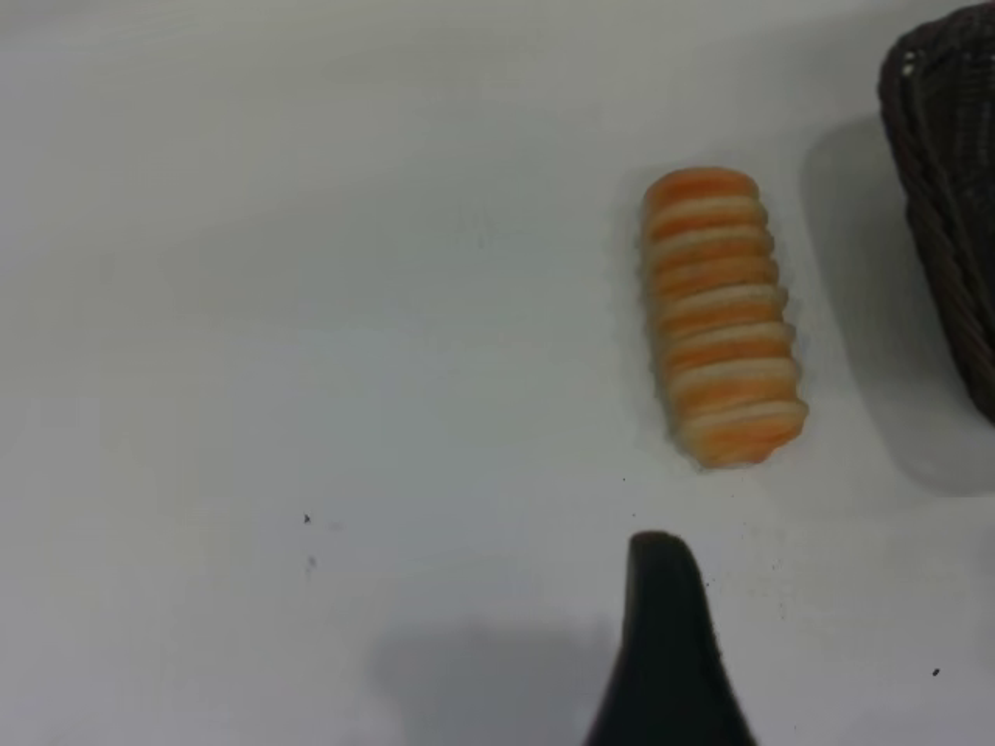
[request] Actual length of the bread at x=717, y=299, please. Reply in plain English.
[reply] It comes to about 14.3 centimetres.
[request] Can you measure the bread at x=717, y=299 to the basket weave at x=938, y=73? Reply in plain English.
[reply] I'd say 14.0 centimetres.
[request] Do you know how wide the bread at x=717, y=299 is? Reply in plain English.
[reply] Approximately 6.1 centimetres.
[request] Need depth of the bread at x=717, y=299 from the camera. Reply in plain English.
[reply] Roughly 44.0 centimetres from the viewpoint.
